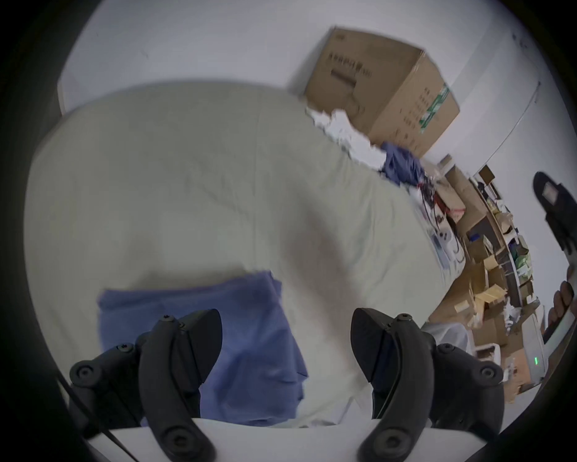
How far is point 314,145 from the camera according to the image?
0.478 meters

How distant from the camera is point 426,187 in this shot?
650 mm

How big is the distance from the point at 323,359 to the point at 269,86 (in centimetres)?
112.0

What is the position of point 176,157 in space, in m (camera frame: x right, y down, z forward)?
(-0.222, -0.145, 0.280)

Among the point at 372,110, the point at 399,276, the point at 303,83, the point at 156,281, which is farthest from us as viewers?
the point at 303,83

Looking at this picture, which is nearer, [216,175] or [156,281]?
[156,281]

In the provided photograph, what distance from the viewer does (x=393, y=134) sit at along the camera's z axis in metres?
0.578

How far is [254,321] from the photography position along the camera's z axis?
0.583 ft

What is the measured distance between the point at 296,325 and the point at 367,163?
54.7 cm

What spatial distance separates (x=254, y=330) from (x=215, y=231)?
0.145m

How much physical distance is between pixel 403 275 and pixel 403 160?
50.1 cm

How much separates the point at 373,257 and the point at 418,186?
0.596m

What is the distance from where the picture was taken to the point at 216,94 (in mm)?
497

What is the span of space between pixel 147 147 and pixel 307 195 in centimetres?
36.6

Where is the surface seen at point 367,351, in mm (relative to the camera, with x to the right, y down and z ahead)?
(44, 67, 76)

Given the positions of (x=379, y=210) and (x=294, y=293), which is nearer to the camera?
(x=294, y=293)

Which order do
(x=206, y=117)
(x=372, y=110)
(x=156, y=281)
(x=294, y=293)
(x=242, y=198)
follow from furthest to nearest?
(x=372, y=110) → (x=206, y=117) → (x=242, y=198) → (x=294, y=293) → (x=156, y=281)

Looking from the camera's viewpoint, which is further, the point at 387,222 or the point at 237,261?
the point at 387,222

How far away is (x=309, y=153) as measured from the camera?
439mm

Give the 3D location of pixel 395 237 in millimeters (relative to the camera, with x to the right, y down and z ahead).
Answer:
(267, 17, 388)

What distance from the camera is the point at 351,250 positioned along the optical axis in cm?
31.1

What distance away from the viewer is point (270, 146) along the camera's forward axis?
39.5 cm

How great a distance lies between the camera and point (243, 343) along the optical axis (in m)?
0.164
